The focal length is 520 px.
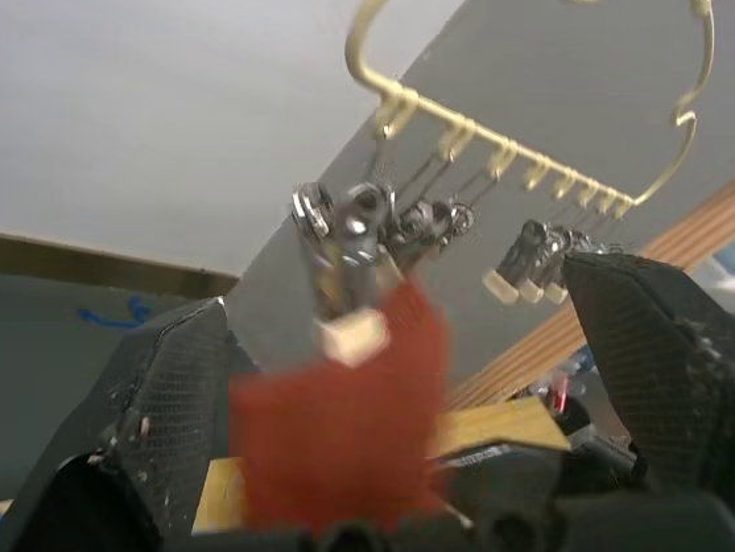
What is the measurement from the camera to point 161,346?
0.260ft

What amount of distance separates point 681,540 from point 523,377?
65.9cm

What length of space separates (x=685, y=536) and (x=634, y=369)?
0.115 feet

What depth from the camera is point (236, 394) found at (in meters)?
0.124

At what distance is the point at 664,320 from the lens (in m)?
0.073

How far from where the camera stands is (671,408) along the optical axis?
0.071 meters

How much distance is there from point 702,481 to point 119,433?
7.2 cm

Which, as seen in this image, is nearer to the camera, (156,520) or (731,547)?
(731,547)

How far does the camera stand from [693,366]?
0.068 metres

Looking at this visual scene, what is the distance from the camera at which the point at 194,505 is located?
0.259 feet

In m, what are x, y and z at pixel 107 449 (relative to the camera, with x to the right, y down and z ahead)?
(-0.031, 0.020, 0.061)

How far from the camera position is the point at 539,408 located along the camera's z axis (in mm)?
739

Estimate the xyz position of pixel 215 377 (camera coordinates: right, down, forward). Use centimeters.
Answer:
(-2.9, 1.9, 9.9)

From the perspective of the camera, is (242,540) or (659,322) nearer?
(242,540)

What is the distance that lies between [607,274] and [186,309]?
0.261 feet

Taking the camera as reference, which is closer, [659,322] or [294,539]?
[294,539]

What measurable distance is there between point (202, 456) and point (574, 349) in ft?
1.987

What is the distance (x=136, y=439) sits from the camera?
0.214 ft

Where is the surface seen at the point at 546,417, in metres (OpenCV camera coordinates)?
(0.250, 0.198, 0.736)

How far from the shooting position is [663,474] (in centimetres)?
7.3

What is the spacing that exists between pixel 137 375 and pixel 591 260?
8.2 centimetres
